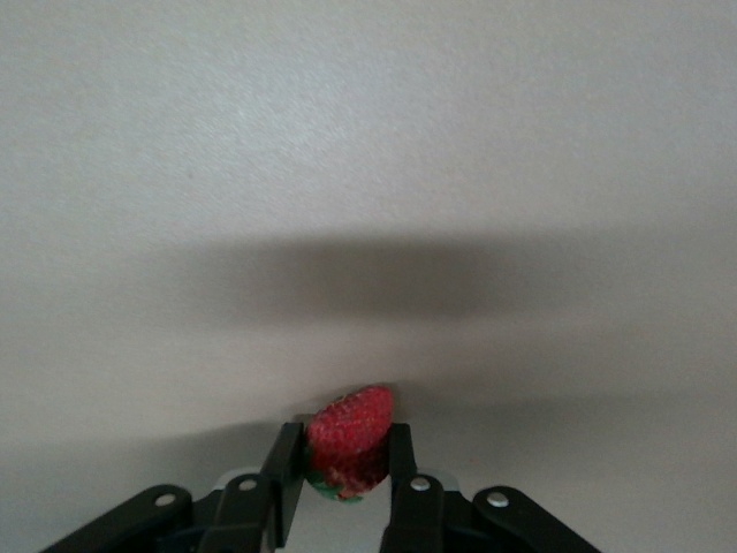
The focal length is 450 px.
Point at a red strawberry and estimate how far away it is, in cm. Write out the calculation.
Pixel: (349, 432)
Endpoints: (349, 394), (349, 499)
Size in pixels = 499 - 394 = 105 px
True size: about 3.3 cm
Distance = focal length * true size / size in pixels = 450 * 3.3 / 105 = 14.1 cm
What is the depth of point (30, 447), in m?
0.158
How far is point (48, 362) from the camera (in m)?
0.152
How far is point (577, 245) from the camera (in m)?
0.153
